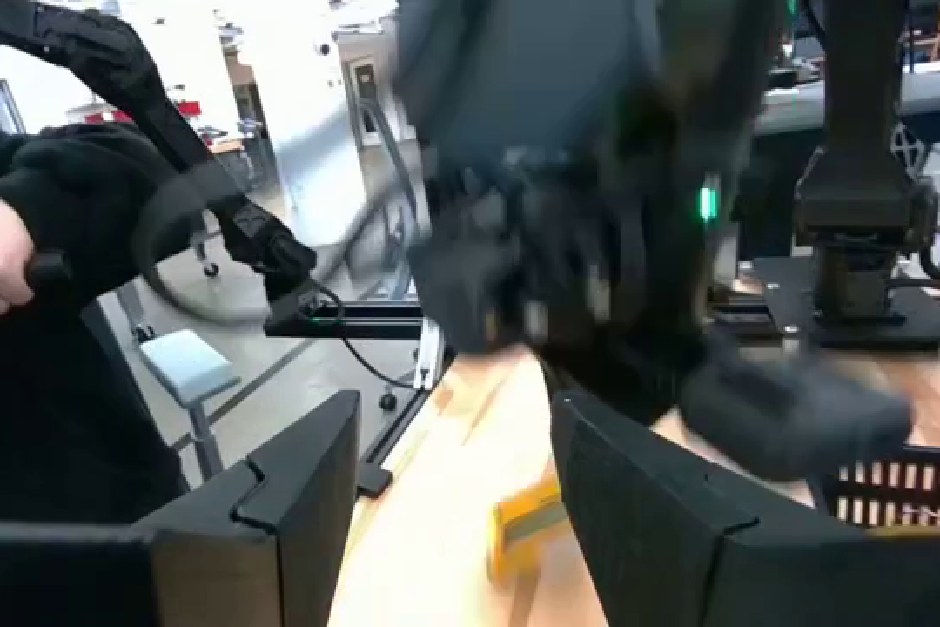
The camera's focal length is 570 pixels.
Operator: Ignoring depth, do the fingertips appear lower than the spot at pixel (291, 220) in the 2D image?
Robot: Yes.
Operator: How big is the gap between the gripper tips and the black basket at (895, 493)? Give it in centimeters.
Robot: Something like 32.5cm.
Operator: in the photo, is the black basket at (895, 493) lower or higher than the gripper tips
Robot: In the photo, the black basket at (895, 493) appears lower than the gripper tips.
